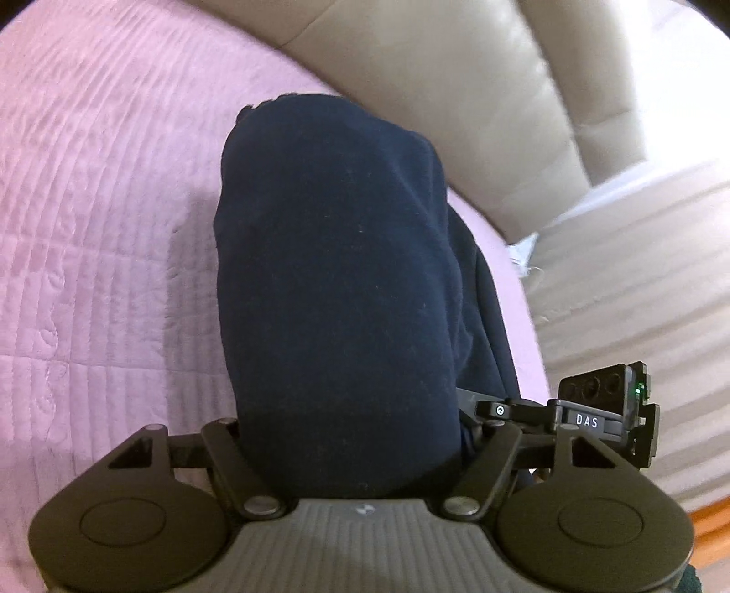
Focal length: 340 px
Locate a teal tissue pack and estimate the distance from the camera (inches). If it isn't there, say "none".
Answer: none
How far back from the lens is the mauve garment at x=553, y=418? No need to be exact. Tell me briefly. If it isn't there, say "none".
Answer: none
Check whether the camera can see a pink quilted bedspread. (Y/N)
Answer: Y
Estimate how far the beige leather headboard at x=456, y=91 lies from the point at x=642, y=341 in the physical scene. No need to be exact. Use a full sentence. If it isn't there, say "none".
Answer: The direct distance between the point at x=642, y=341 and the beige leather headboard at x=456, y=91 works out to 48 in.
